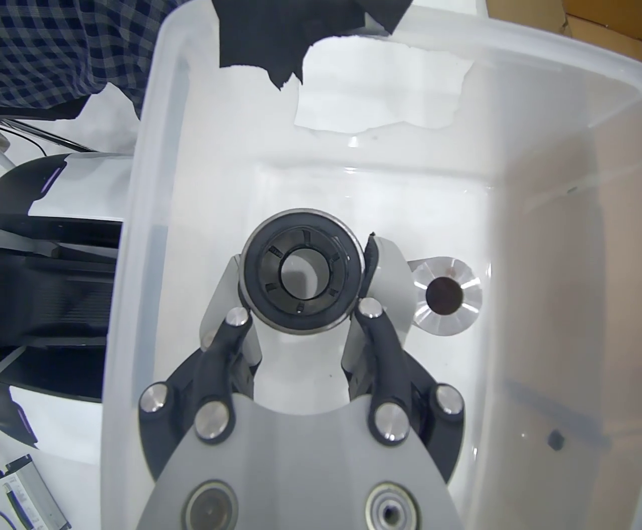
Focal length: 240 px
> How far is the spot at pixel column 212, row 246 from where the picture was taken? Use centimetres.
I'd estimate 16.7 cm.
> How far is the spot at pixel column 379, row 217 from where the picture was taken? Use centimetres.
I'd estimate 16.6 cm.
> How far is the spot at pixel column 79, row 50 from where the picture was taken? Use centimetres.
I'd estimate 23.1 cm.
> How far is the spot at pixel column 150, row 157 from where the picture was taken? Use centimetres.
I'd estimate 7.5 cm.
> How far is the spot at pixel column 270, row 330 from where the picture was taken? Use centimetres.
I'd estimate 16.3 cm.
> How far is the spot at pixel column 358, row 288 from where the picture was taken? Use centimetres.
I'd estimate 10.0 cm.
